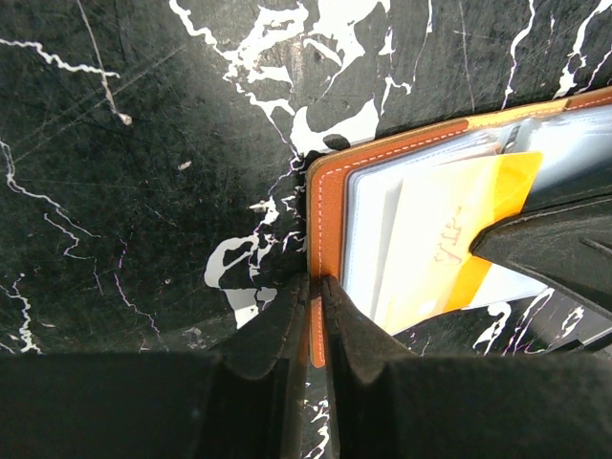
From the camera's point of view, which is nearer: the surface at (x=0, y=300) or the surface at (x=350, y=351)? -> The surface at (x=350, y=351).
Find out if the surface at (x=189, y=198) is farther than 20 centimeters from the camera
Return a boolean. -> False
Camera distance of the surface at (x=272, y=325), in cm? Round it. -> ~10 centimeters.
quick q: the surface at (x=474, y=236) farther from cam than the surface at (x=43, y=285)? Return a boolean. -> True
What is the true 3D distance from the surface at (x=43, y=285) to the surface at (x=272, y=325), in cm? Round it. -> ~6 centimeters.
